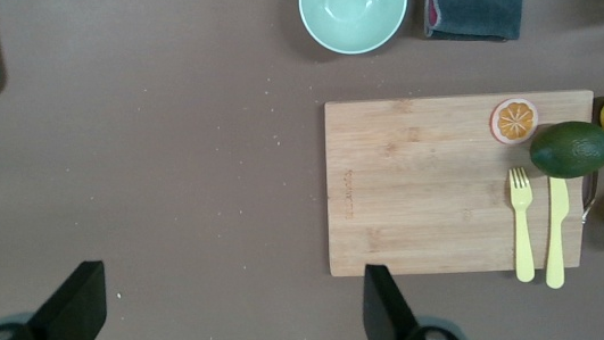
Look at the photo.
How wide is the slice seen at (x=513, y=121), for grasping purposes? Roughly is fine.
57 mm
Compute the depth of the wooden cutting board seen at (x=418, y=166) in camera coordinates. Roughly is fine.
562 mm or so.
